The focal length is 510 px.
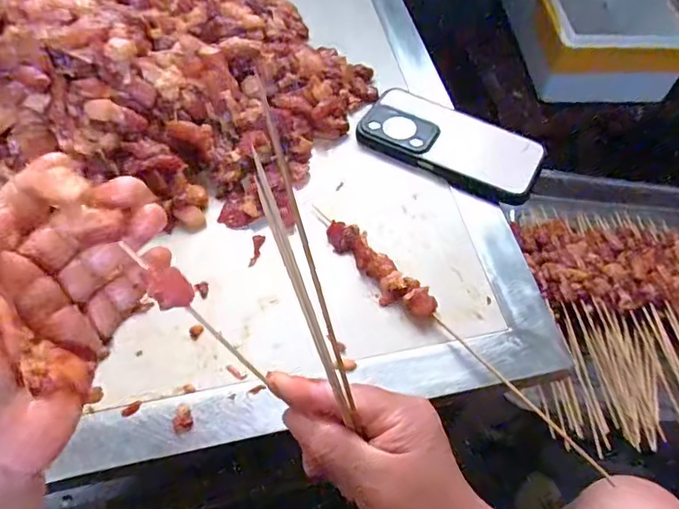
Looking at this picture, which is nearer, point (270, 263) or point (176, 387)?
point (176, 387)

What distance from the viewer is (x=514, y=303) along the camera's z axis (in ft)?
1.253

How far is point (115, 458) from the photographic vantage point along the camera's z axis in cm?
31.6

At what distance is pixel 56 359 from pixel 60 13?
312mm

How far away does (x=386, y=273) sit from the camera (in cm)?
38.6

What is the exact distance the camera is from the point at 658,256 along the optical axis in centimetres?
60.6

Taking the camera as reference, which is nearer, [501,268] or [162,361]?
[162,361]

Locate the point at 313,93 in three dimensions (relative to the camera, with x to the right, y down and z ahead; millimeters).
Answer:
(-23, -148, 472)

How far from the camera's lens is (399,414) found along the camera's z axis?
0.900 ft

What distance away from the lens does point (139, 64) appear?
0.430 metres

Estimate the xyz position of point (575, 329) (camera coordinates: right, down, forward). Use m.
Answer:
(0.264, 0.084, 0.549)

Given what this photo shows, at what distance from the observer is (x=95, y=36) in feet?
1.376

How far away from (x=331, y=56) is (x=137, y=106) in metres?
0.207

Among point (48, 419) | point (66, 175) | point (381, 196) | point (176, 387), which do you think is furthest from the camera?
point (381, 196)

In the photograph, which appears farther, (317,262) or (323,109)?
(323,109)

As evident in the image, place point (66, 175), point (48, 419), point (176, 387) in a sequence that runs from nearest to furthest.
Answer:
point (48, 419) → point (66, 175) → point (176, 387)

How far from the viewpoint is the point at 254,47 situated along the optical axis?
463 mm

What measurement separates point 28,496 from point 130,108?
29.9cm

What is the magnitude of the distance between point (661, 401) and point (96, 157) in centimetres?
57.8

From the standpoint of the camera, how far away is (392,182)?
17.78 inches

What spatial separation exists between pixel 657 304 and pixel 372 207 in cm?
37.4

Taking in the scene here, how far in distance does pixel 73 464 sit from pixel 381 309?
0.215 meters

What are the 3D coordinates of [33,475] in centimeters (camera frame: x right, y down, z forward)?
(-12.3, 8.9, 21.7)
